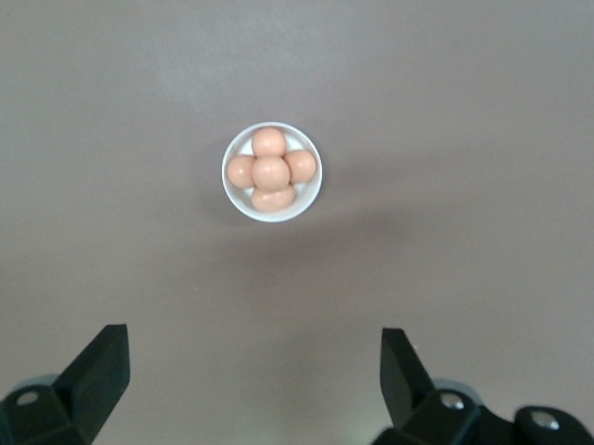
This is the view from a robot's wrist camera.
how much sideways and how much vertical for the gripper to target the bowl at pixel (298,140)
[centimetres] Count right and down as positive.
2.8, -6.6
By how much should the gripper move forward to bring its tips level with the bowl, in centimetres?
36.8
Estimate how much forward motion is left before the fingertips draw even with the brown egg at pixel (268,201). [centimetres]
35.5
